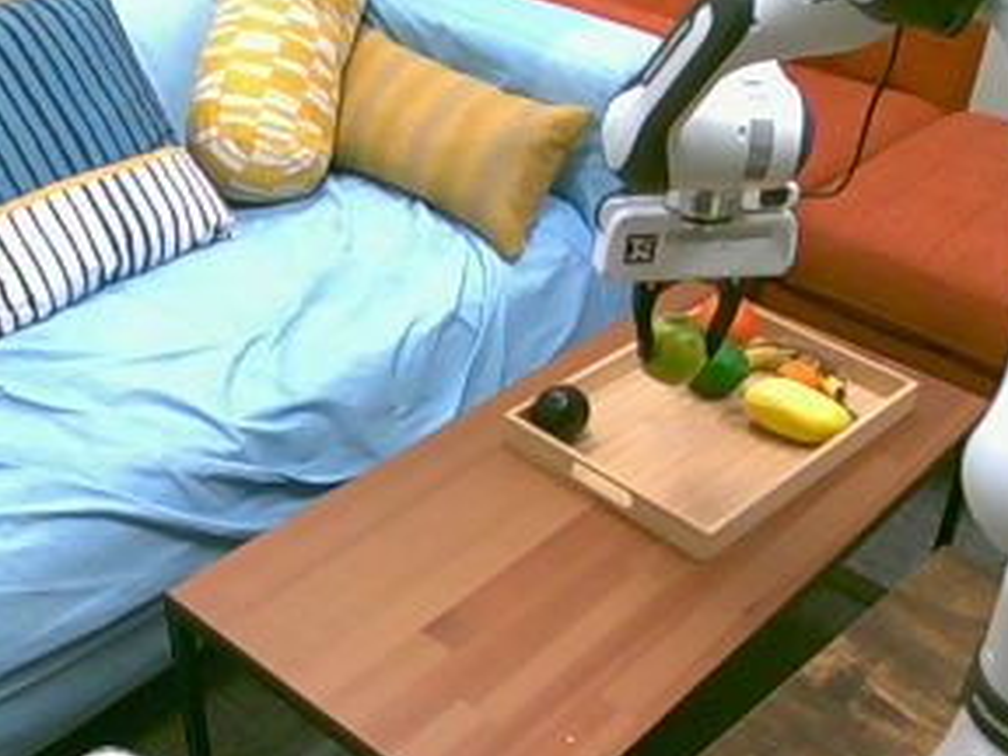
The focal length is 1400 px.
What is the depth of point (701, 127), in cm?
115.6
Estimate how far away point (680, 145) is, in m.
1.15
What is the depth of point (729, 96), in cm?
116.8
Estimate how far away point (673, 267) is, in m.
1.35
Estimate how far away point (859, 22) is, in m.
0.98
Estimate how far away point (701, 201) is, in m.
1.29
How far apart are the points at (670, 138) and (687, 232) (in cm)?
21.2
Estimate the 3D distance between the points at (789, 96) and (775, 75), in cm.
2.8
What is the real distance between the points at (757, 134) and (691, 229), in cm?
18.2
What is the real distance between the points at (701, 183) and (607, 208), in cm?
15.0
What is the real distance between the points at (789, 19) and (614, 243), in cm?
36.1
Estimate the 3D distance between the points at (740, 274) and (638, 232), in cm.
12.4
